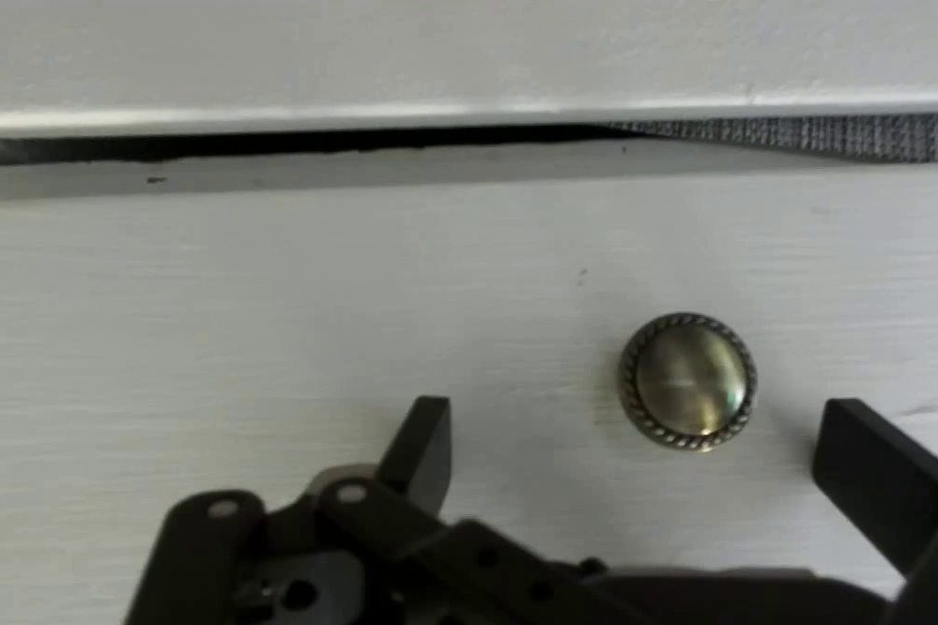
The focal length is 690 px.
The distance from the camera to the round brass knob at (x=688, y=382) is 6.0 in.
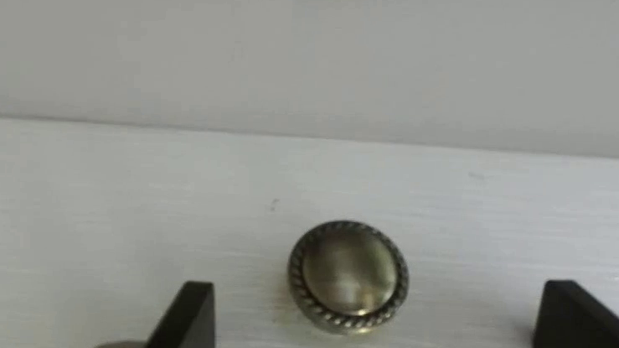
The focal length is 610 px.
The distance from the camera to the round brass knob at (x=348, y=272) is 6.9 in.
